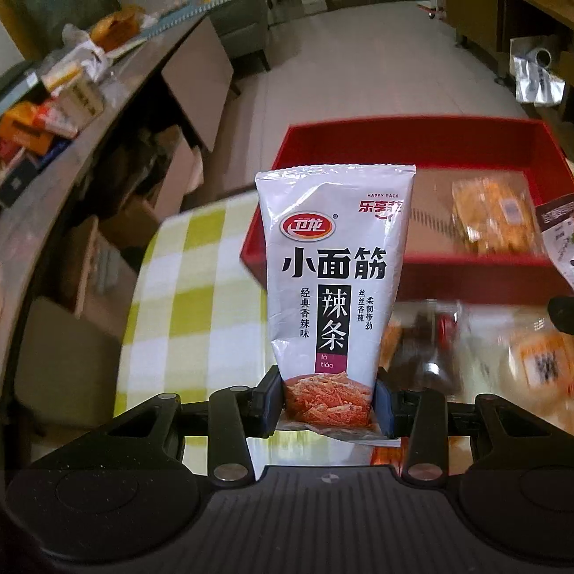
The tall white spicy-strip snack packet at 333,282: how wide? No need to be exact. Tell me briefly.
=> About 5 centimeters, judging by the image.
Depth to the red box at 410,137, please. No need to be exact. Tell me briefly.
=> Roughly 31 centimeters from the viewpoint.
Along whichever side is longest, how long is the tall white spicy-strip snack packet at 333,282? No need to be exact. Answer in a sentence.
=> It comes to about 11 centimeters.
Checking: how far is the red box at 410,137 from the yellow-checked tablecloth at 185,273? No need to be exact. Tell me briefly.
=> Around 29 centimeters, point to point.
